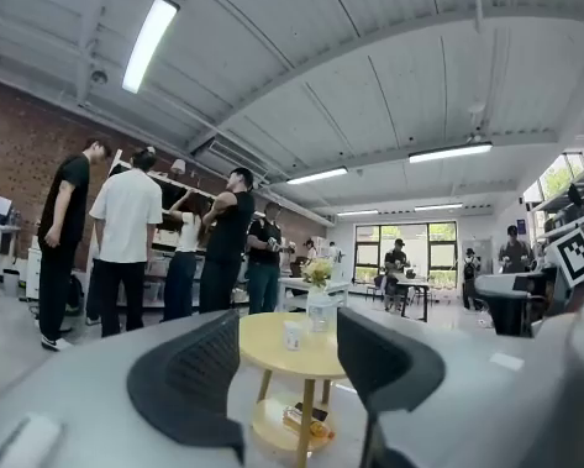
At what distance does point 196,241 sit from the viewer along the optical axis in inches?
73.08

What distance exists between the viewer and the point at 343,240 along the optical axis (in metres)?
5.561

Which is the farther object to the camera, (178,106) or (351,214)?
(351,214)

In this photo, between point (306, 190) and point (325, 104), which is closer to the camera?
point (325, 104)

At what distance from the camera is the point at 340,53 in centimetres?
119.0

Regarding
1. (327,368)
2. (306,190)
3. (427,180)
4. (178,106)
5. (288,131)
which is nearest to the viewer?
(327,368)

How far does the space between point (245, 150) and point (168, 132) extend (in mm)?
1429

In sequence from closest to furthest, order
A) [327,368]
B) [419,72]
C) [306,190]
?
1. [327,368]
2. [419,72]
3. [306,190]

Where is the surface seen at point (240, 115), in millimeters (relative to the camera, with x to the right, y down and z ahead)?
(-667, -1508, 2054)

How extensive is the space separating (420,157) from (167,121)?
3937 millimetres

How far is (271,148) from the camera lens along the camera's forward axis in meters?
3.134

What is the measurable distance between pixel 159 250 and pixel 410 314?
4.943 meters

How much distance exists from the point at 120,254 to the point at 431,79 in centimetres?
329.2

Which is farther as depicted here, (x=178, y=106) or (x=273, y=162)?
(x=273, y=162)

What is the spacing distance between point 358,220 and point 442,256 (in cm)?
288.3

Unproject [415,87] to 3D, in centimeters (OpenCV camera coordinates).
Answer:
(141.0, -164.3, 150.2)

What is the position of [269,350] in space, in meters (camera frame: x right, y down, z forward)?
(-0.068, 0.360, 0.526)

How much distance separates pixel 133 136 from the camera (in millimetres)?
2162

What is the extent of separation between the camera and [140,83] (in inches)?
47.95

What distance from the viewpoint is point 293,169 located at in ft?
12.638

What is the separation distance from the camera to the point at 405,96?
1675 mm

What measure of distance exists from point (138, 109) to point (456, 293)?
28.085 feet

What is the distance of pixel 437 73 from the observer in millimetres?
1243
